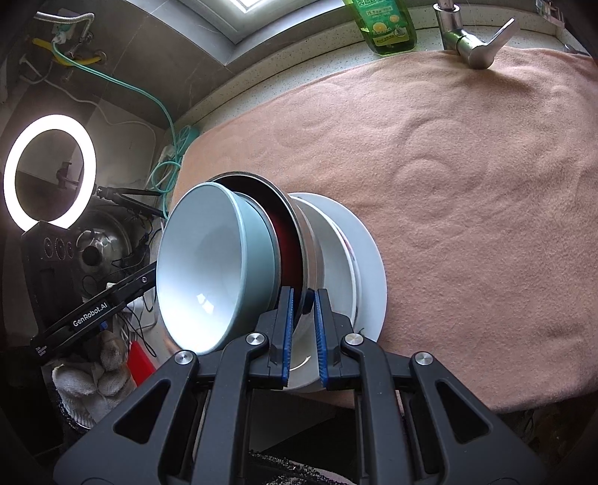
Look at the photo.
The camera is separated from the wide flat plate at (x=374, y=261) by 17.6 centimeters.
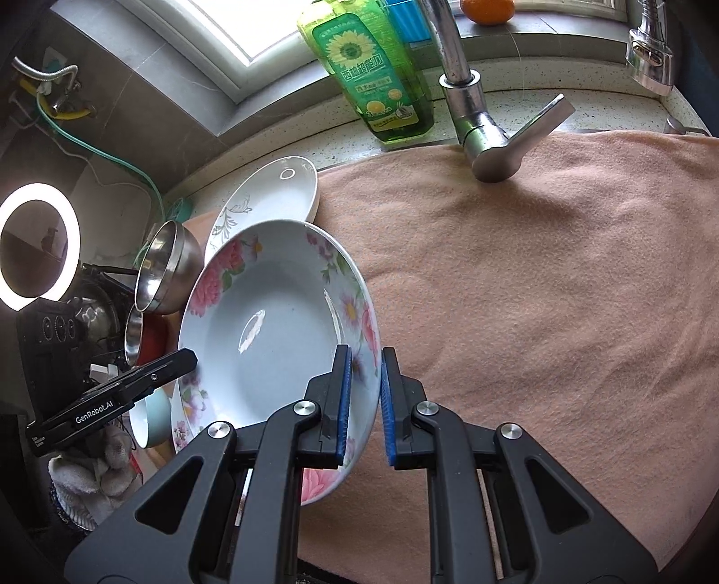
The camera is separated from the peach towel at (x=539, y=292) by 16.1 centimeters.
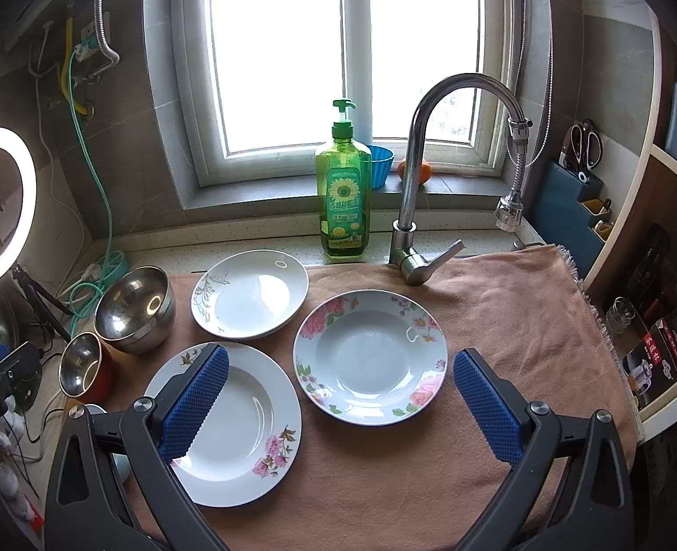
The camera is separated from the sprig plate at (x=249, y=295) by 40.4 centimeters.
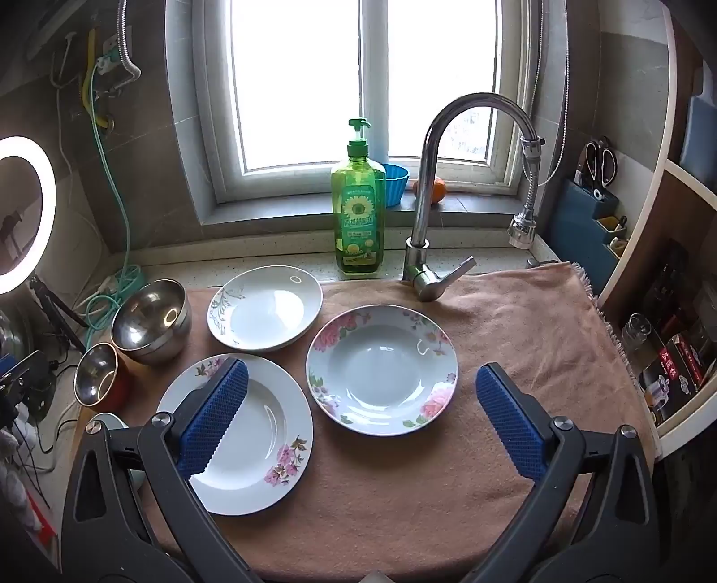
The camera is separated from the chrome faucet at (x=425, y=179) by 35.1 centimeters.
